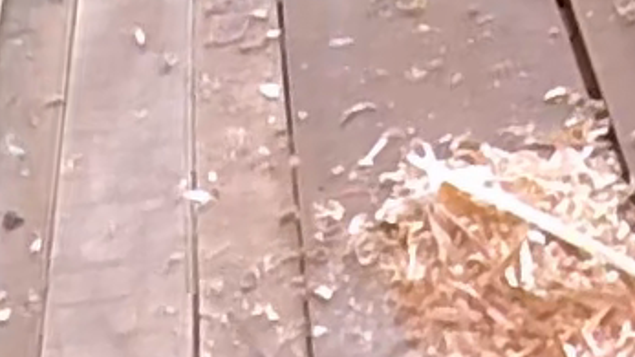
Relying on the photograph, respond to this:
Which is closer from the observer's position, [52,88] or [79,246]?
[79,246]

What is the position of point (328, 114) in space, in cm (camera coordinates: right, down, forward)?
(0.7, -4.2, 74.3)

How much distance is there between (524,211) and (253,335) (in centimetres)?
16.8

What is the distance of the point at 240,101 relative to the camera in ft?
2.53

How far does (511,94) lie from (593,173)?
0.09 m

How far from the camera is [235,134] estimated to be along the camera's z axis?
75.1 centimetres

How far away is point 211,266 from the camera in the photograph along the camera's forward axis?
2.243ft

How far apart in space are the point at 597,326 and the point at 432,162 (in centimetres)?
14.3

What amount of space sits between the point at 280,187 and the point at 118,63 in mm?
165

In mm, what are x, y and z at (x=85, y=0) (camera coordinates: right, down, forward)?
(-171, -131, 852)

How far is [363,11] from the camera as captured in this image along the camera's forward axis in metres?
0.79

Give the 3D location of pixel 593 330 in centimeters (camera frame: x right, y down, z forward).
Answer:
(14.6, 8.0, 59.0)

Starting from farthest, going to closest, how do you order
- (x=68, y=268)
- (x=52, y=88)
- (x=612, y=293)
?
1. (x=52, y=88)
2. (x=68, y=268)
3. (x=612, y=293)

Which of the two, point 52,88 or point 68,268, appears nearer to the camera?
point 68,268

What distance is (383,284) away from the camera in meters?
0.64

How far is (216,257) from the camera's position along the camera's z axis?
0.69 meters

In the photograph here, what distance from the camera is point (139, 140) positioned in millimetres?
752

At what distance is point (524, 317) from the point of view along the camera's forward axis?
1.969ft

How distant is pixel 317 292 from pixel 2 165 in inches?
9.35

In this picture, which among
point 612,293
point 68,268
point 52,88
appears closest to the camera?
point 612,293

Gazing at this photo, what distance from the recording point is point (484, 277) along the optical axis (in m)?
0.61

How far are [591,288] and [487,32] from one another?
0.24 m
